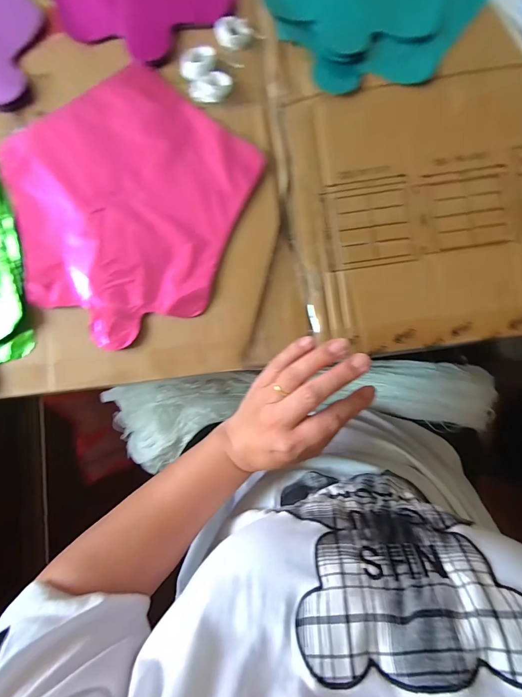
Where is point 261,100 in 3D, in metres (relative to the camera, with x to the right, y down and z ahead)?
(0.001, -0.234, 0.323)

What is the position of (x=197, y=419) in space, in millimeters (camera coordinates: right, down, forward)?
(-89, 102, 472)

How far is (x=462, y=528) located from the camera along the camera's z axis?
0.639ft

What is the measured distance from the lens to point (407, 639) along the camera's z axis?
0.479 ft

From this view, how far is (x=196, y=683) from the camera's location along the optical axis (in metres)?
0.143

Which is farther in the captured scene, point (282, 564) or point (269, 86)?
point (269, 86)

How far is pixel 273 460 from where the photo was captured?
0.269m

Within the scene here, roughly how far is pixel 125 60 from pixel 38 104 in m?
0.096

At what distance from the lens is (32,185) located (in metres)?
0.327

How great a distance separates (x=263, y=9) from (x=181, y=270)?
0.267m

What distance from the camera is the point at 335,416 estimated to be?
0.250m

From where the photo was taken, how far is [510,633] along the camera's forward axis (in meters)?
0.143

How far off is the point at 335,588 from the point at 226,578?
58 millimetres

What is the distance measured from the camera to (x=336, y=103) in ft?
1.032

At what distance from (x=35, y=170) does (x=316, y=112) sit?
27.2 centimetres

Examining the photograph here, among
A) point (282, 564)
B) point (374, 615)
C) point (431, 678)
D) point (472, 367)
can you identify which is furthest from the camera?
point (472, 367)

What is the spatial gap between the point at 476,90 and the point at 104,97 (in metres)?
0.352

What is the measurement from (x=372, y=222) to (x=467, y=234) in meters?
0.088

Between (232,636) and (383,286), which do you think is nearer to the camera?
(232,636)

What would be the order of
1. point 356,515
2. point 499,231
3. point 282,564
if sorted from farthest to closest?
1. point 499,231
2. point 356,515
3. point 282,564

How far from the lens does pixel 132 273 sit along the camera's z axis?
31.2cm

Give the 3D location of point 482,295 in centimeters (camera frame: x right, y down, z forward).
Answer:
(20.1, -4.7, 29.8)

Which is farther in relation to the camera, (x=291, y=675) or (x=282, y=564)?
(x=282, y=564)
